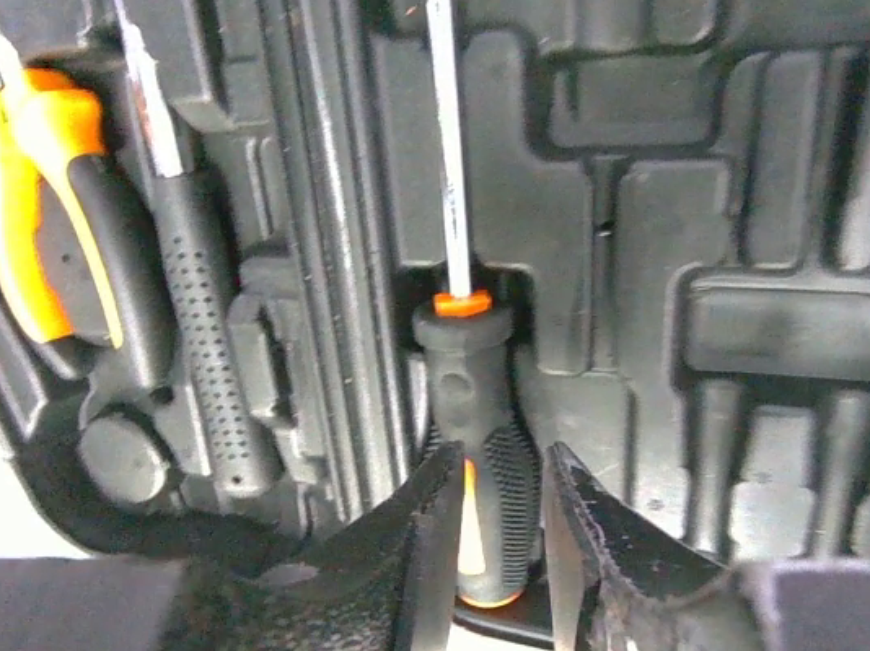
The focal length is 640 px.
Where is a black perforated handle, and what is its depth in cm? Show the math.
Location: (201, 282)
Edge pixels: (175, 177), (253, 495)
Size in the image = √((253 − 175)² + (495 − 177)²) = 327 px
Real size ≈ 10.2 cm
Depth = focal length × real size ÷ size in the image = 640 × 10.2 ÷ 327 = 20.0 cm
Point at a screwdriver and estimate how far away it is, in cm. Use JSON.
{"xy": [461, 331], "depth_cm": 15.3}
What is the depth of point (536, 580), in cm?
19.8
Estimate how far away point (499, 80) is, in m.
0.138
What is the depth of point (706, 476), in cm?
16.3
